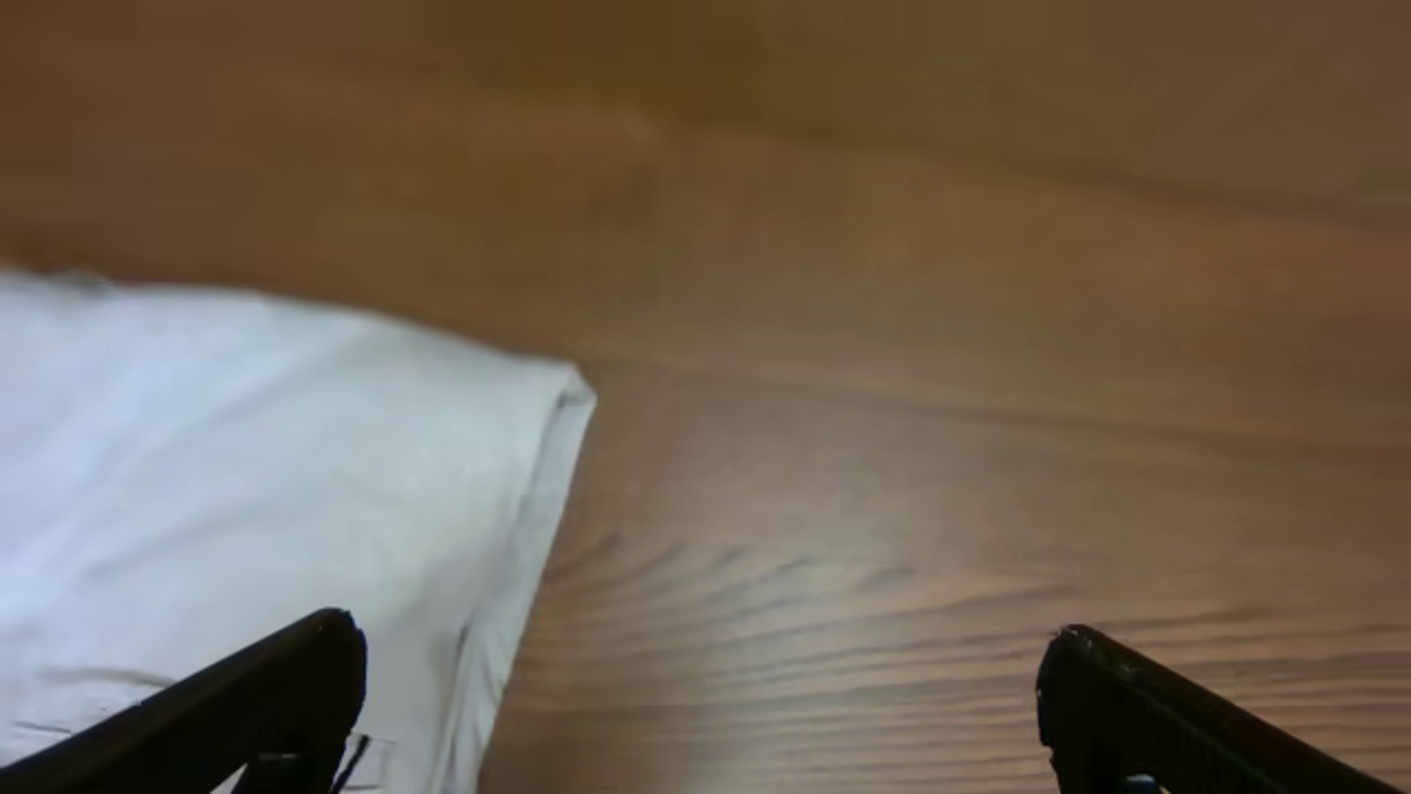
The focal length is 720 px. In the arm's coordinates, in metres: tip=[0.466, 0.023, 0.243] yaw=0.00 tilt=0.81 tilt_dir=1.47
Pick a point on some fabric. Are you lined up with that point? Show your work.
Fabric: pixel (281, 459)
Spot straight below the gripper: (645, 656)
Gap right in the image ≈ -0.157 m
Gap up in the image ≈ 0.074 m
Image right, in the arm's axes = (cos(yaw), sin(yaw)) = (cos(0.00), sin(0.00)) = (1.000, 0.000)
Image up, in the arm's axes = (-sin(yaw), cos(yaw)) = (0.000, 1.000)
Move = gap right × image right + gap up × image up = -0.157 × (1.000, 0.000) + 0.074 × (0.000, 1.000) = (-0.157, 0.074) m
Target = tip + move = (0.466, 0.023) + (-0.157, 0.074) = (0.309, 0.097) m
Distance to move = √((-0.157)² + 0.074²) = 0.174 m
Lined up (within 0.02 m)? 0.174 ≥ 0.02, so no
